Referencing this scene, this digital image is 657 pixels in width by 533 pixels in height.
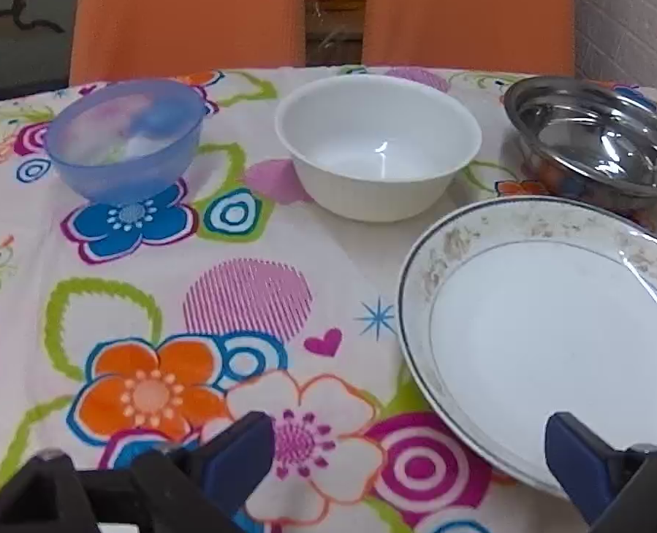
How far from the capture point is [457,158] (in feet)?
0.99

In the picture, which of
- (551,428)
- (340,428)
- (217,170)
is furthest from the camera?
(217,170)

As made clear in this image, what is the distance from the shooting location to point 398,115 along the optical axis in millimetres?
338

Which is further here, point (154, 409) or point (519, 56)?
point (519, 56)

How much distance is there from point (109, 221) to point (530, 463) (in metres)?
0.26

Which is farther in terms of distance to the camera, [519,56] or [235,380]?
[519,56]

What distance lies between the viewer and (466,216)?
27.0cm

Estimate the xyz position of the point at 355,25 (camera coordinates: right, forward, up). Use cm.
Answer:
(4.1, 106.7, 50.5)

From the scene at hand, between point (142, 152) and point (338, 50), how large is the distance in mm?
823

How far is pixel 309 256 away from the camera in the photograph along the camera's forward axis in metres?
0.28

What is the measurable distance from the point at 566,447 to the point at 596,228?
194mm

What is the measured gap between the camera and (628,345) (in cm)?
24.6

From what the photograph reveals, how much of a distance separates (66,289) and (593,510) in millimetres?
260

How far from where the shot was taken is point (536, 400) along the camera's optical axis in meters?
0.23

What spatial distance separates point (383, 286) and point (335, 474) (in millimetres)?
101

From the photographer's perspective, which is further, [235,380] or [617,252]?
[617,252]

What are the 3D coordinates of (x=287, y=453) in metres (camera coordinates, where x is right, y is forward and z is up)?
(-0.018, 0.209, -0.074)

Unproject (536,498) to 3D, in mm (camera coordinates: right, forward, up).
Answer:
(81, 194, -94)

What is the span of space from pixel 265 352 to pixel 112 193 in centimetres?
13.1

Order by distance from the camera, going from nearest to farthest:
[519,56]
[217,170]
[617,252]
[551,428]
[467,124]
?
[551,428]
[617,252]
[467,124]
[217,170]
[519,56]

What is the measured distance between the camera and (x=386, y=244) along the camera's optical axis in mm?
294

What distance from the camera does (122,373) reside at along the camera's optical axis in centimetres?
23.2

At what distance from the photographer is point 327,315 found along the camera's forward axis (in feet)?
0.85
